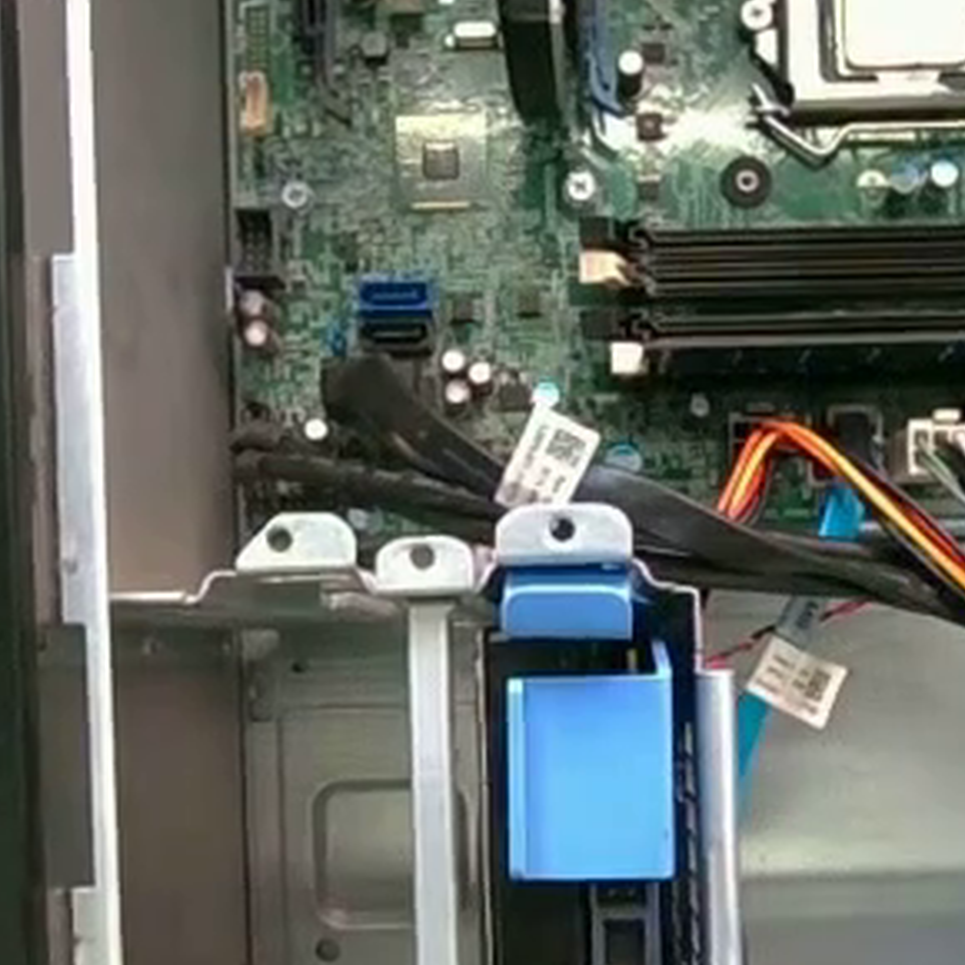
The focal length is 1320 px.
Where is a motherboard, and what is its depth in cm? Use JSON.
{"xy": [663, 154], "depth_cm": 30.7}
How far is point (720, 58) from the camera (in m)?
0.31
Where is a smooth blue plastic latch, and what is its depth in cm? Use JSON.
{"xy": [590, 737], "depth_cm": 16.9}
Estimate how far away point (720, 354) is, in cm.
28.7
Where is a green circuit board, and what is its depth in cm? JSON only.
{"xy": [337, 121], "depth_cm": 30.6}
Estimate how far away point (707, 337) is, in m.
0.29
